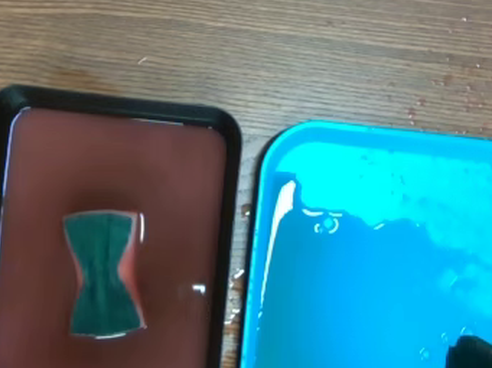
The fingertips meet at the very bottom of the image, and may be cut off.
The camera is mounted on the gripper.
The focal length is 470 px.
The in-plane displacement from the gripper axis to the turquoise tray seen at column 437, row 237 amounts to 184 millimeters right and 137 millimeters down.
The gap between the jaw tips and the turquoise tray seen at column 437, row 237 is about 351 millimeters.
